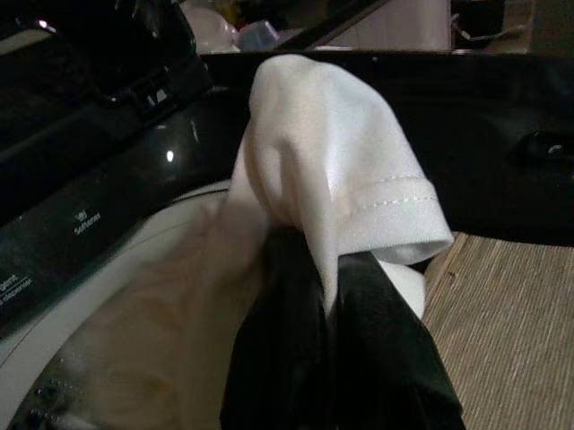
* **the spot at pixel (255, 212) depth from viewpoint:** 97 mm
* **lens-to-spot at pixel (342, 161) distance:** 87 mm
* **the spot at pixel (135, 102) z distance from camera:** 348 mm
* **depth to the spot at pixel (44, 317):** 344 mm
